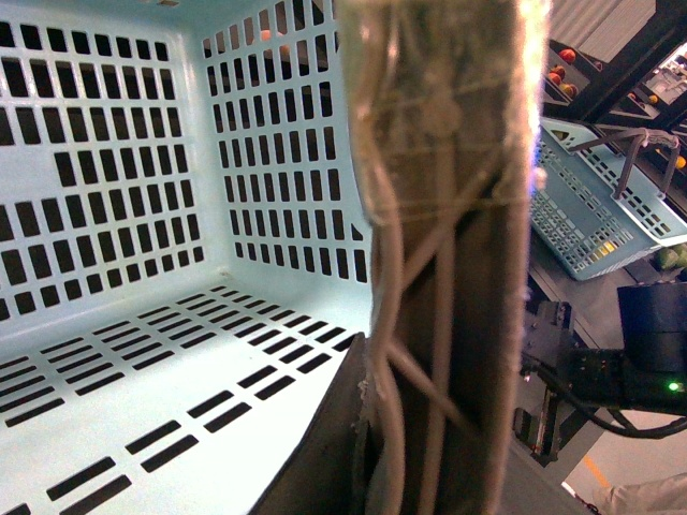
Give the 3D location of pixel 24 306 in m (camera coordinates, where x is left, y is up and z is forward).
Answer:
(0.199, -0.027, 0.265)

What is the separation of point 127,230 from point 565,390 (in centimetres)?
37.5

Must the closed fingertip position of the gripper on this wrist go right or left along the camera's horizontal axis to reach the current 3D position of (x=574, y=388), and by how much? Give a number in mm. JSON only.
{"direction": "right", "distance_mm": 192}

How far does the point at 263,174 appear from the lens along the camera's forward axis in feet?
1.00

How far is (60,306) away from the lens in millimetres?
279

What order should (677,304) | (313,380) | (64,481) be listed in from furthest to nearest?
(677,304) > (313,380) > (64,481)

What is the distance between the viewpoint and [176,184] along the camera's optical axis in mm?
319

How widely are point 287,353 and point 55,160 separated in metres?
0.19

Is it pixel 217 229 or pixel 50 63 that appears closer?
pixel 50 63

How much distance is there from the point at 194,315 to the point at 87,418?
0.10 meters

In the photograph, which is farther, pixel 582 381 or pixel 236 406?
pixel 582 381

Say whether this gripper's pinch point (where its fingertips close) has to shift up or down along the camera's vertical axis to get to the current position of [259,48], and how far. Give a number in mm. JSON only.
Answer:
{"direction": "up", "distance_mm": 157}

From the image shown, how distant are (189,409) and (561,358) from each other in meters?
0.32

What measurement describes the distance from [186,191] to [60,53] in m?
0.11

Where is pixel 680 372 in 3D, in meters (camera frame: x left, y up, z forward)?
(-0.253, -0.082, 0.319)

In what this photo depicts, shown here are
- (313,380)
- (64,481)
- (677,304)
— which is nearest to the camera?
(64,481)

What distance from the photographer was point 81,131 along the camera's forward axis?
0.27 m

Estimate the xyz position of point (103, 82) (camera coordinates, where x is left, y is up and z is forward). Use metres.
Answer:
(0.152, 0.115, 0.270)

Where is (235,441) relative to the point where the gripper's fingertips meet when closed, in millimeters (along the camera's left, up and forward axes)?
(60, -65, 98)

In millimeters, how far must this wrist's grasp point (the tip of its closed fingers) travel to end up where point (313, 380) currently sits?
147

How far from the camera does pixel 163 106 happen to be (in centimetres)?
30.2

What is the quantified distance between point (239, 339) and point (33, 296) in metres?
0.13

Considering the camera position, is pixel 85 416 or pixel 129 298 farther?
pixel 129 298

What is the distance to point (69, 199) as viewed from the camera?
0.27 m

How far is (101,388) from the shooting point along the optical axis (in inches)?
9.15

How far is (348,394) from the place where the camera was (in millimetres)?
80

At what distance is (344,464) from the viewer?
0.224ft
